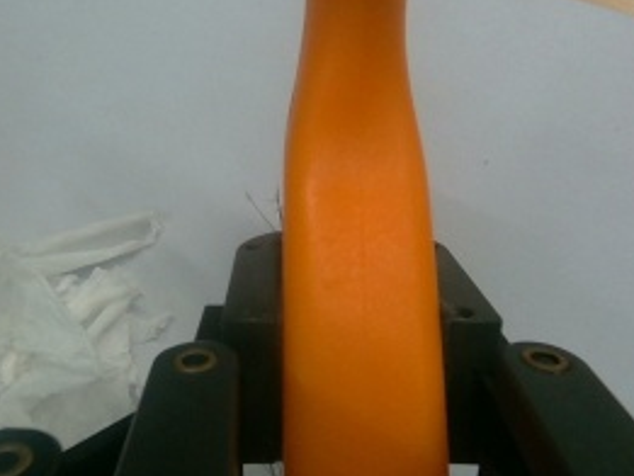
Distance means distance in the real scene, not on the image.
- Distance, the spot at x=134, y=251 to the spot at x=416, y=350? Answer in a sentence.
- The spot at x=416, y=350 lies at a distance from the spot at x=134, y=251 of about 0.135 m.
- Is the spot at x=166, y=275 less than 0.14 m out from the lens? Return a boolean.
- False
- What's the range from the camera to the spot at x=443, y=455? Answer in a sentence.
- The camera is separated from the spot at x=443, y=455 by 0.072 m.
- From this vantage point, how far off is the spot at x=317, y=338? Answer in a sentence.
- The spot at x=317, y=338 appears at a camera distance of 0.076 m.
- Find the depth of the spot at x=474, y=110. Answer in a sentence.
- The spot at x=474, y=110 lies at roughly 0.208 m from the camera.
